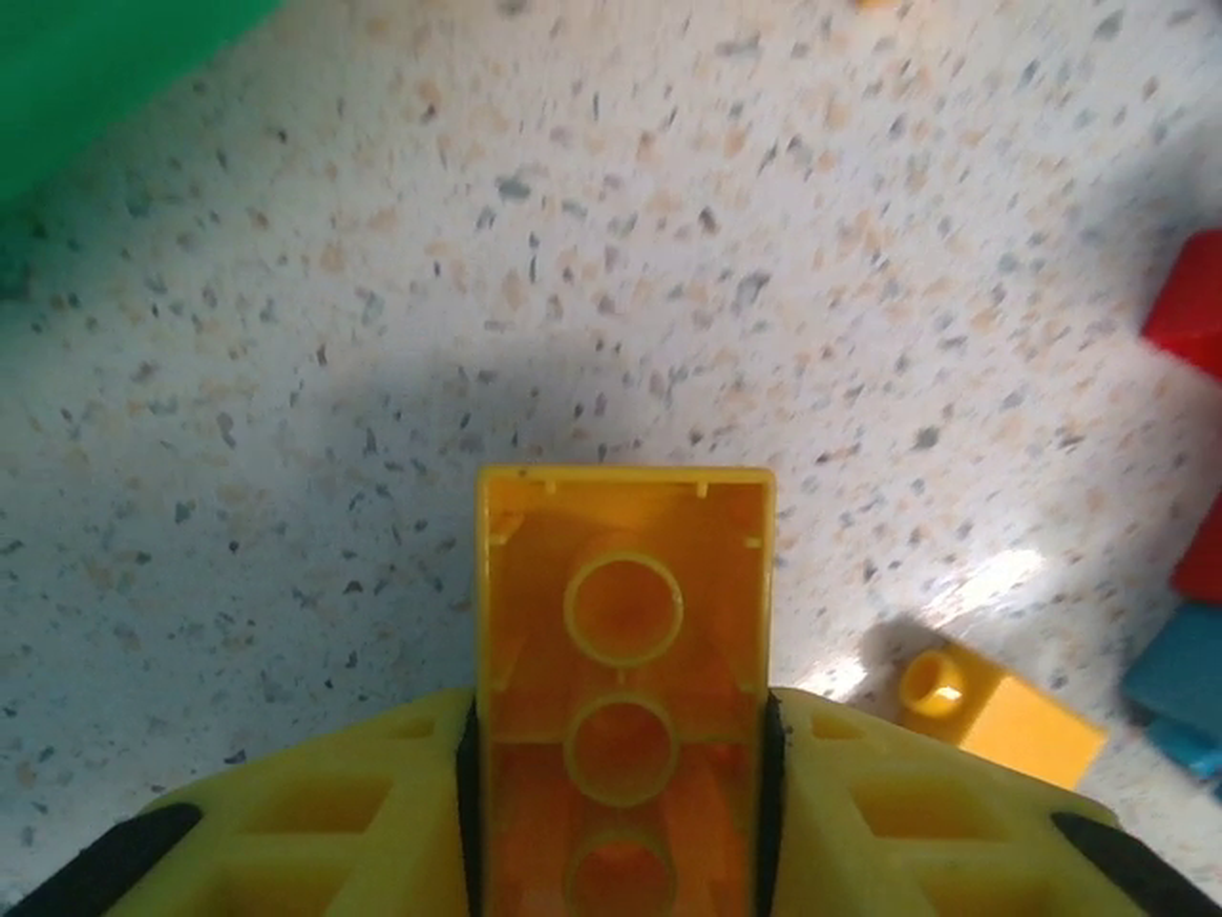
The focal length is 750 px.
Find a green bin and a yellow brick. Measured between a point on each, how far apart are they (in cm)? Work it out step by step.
Green bin: at (96, 58), depth: about 7.1 cm
Yellow brick: at (625, 631), depth: about 8.1 cm
Gap in the image plane: about 7.7 cm
Depth gap = 8.1 - 7.1 = 1.0 cm
Distance = sqrt(gap in the image plane^2 + depth gap^2) = sqrt(7.7^2 + 1.0^2) = 7.8 cm
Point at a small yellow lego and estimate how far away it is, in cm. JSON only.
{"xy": [984, 703], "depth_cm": 10.5}
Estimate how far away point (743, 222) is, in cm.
11.3
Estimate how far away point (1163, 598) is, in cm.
12.2
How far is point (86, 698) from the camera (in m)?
0.11
